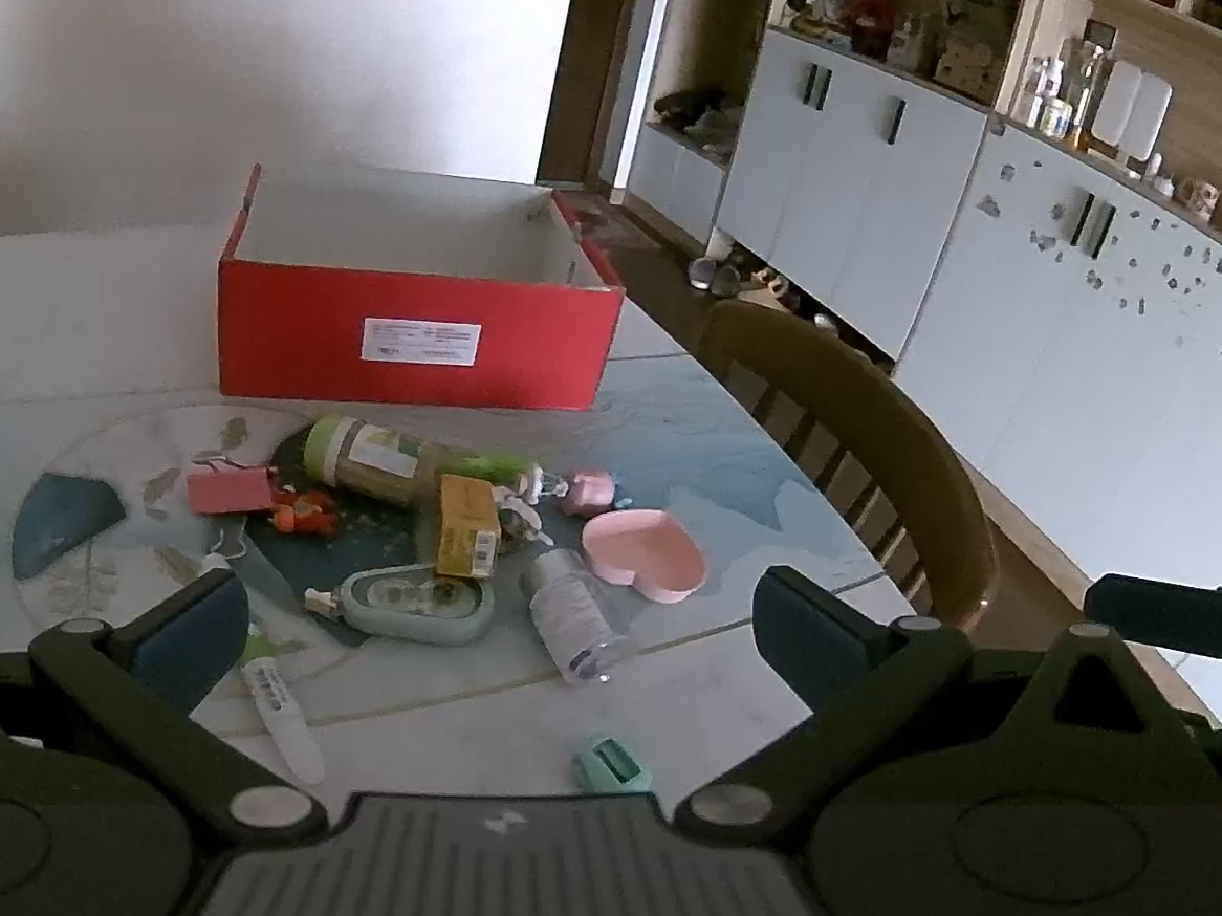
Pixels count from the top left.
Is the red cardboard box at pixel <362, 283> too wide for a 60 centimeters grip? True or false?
false
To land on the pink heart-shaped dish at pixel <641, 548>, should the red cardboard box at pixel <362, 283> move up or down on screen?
down
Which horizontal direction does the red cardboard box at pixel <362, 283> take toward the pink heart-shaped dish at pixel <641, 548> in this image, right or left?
right
